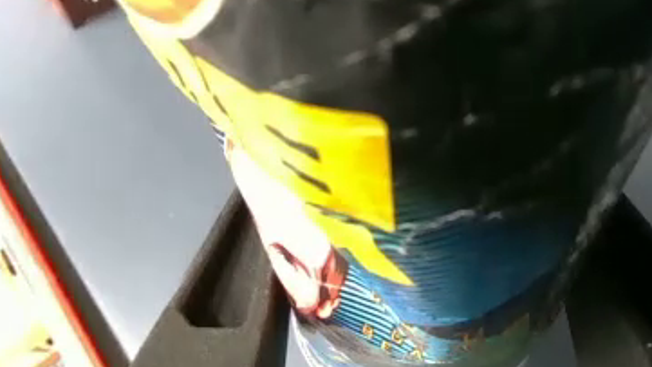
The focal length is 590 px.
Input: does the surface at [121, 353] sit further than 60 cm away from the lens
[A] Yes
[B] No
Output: [B] No
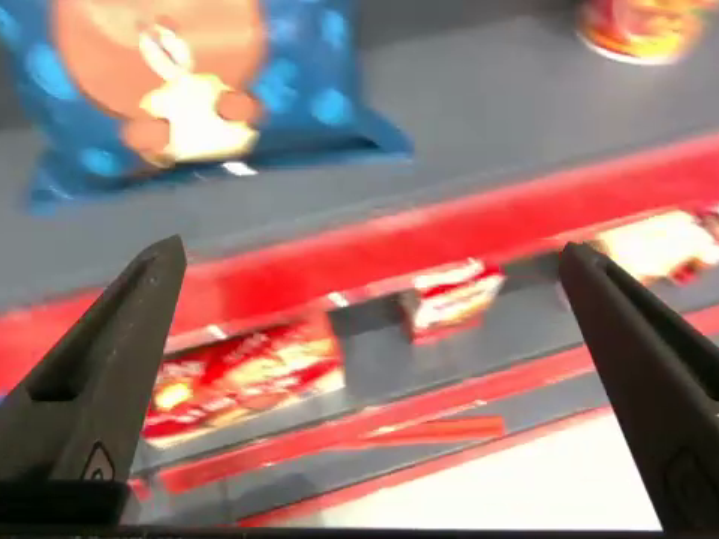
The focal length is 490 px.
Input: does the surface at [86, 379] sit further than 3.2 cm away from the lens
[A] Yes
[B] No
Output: [A] Yes
